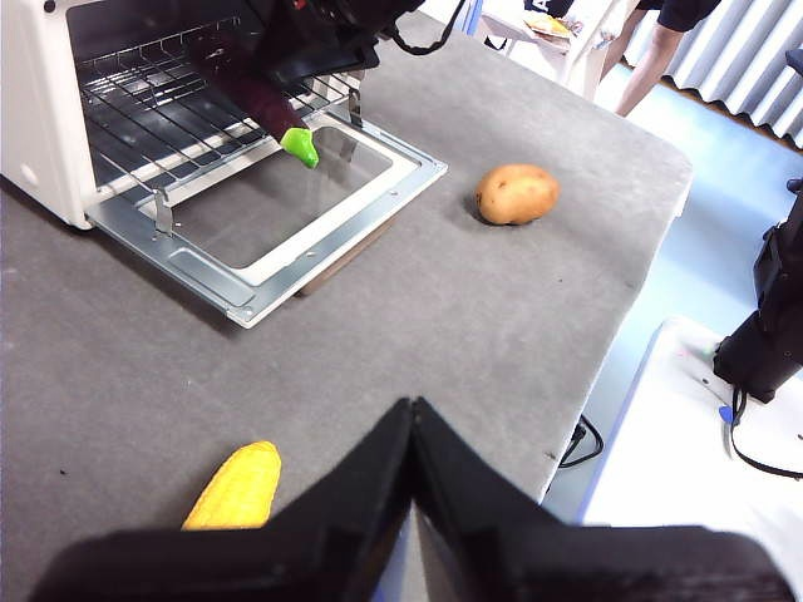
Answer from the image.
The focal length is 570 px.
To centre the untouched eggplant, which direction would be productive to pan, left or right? left
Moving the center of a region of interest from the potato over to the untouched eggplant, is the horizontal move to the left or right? left
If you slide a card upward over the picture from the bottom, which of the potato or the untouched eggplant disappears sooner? the potato
